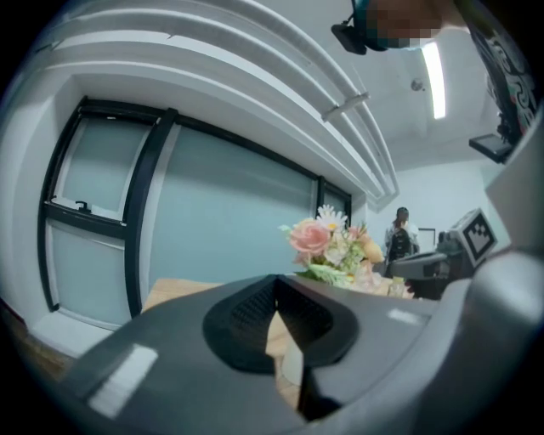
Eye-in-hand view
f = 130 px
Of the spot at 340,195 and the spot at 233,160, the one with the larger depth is the spot at 340,195.
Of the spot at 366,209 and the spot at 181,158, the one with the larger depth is the spot at 366,209.
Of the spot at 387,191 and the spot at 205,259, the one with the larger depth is the spot at 387,191.
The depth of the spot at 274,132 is 93.3 centimetres.
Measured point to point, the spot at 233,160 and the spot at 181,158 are 41.9 centimetres apart.
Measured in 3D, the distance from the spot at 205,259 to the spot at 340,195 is 200.8 centimetres.
